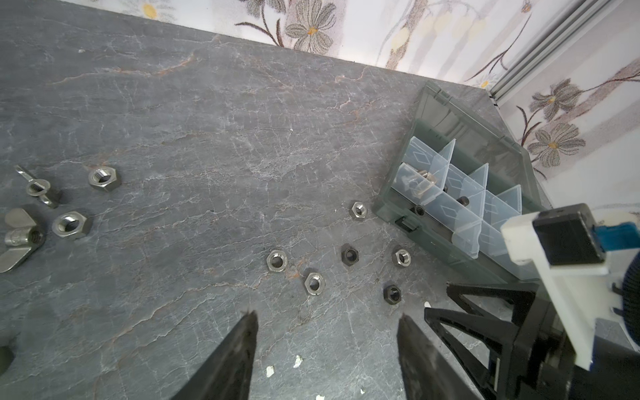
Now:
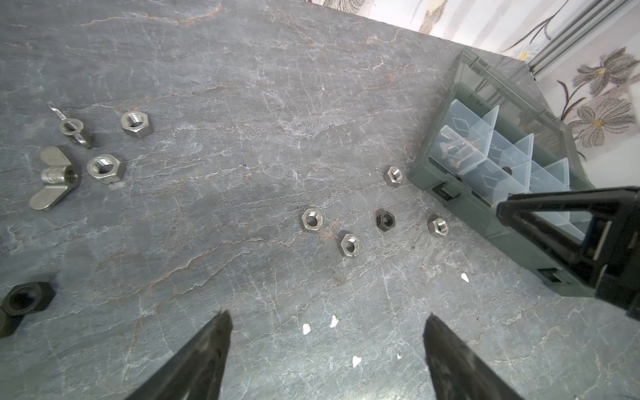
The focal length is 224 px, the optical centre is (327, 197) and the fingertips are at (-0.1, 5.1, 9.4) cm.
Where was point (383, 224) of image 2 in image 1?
[347, 260]
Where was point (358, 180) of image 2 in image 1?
[324, 217]
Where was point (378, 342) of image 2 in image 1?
[342, 378]
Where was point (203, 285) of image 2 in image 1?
[167, 335]
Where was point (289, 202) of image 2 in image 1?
[255, 244]
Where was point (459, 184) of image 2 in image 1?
[417, 217]
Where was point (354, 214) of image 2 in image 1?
[319, 251]
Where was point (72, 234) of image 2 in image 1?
[34, 294]
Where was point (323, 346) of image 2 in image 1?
[286, 388]
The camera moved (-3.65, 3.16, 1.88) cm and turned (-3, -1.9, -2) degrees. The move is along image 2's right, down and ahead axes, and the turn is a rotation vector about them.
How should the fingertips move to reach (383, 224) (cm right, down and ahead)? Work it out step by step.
Match in image 1: (347, 260)
Lens distortion: small
Corrected for the turn = (347, 260) rotated by (3, 1.9, 2) degrees = (352, 248)
Parallax in x = 352 - 383 = -31 px
Pixels from centre = 352 - 327 = 25 px
Depth = (focal length * move right - pixels from centre * move ahead) / parallax = (224 * (-3.65) - 25 * 1.88) / (-31) = (-817.6 - 47) / (-31) = -864.6 / (-31) = 27.9 cm
Right of the camera: about 7.1 cm
Down from the camera: about 3.1 cm
Offset = (right, down, depth) - fingertips = (7.1, 3.1, 27.9) - (-0.1, 5.1, 9.4) = (7.2, -2.0, 18.5) cm
Between the fingers? no
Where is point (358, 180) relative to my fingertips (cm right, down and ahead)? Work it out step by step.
Match in image 1: (324, 217)
Lens distortion: small
Corrected for the turn = (324, 217) rotated by (3, 1.9, 2) degrees = (331, 205)
Parallax in x = 331 - 358 = -27 px
Pixels from centre = 331 - 327 = 4 px
Depth = (focal length * move right - pixels from centre * move ahead) / parallax = (224 * (-3.65) - 4 * 1.88) / (-27) = (-817.6 - 7.52) / (-27) = -825.12 / (-27) = 30.6 cm
Right of the camera = (x - centre x) * depth / focal length = (358 - 327) * 30.6 / 224 = 4.2 cm
Down from the camera = (y - centre y) * depth / focal length = (180 - 197) * 30.6 / 224 = -2.3 cm
Offset = (right, down, depth) - fingertips = (4.2, -2.3, 30.6) - (-0.1, 5.1, 9.4) = (4.3, -7.4, 21.2) cm
Between the fingers? no
